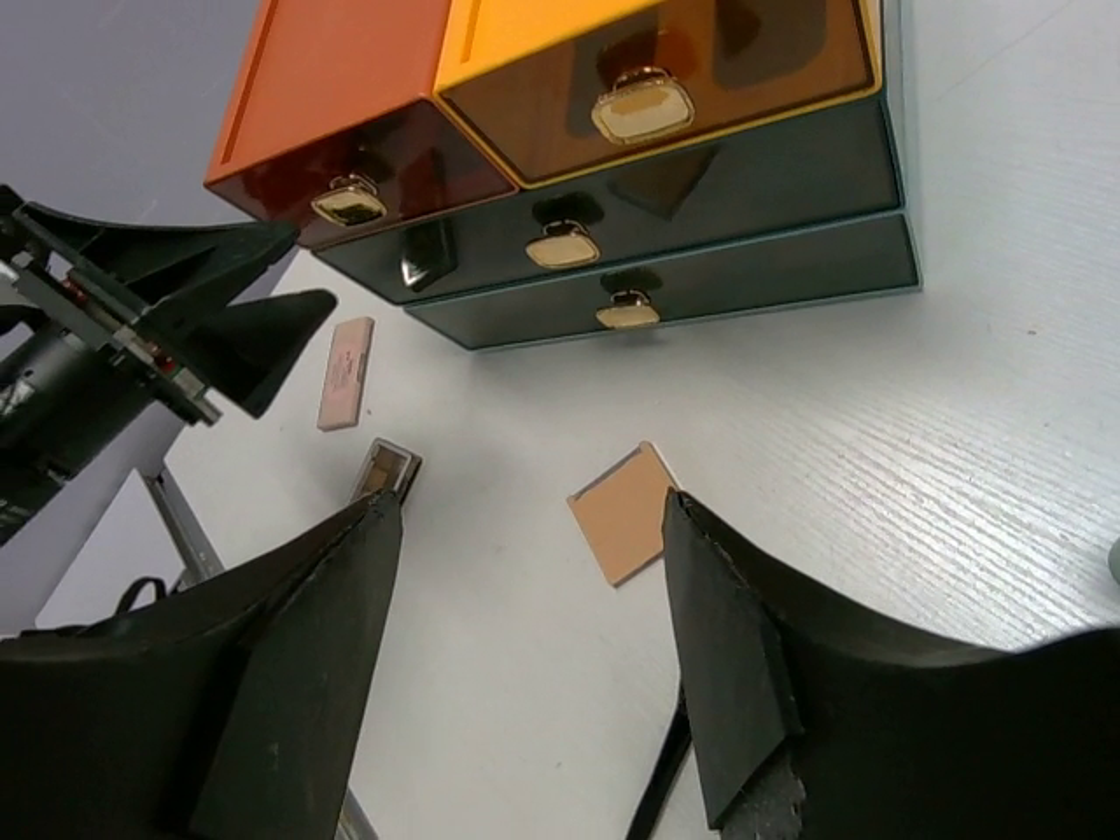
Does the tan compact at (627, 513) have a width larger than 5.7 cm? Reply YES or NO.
YES
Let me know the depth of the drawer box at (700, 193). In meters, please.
0.328 m
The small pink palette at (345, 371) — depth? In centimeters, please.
63.4 cm
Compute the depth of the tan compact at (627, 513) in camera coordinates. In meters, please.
0.434 m
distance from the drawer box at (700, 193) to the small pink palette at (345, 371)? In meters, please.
0.410 m
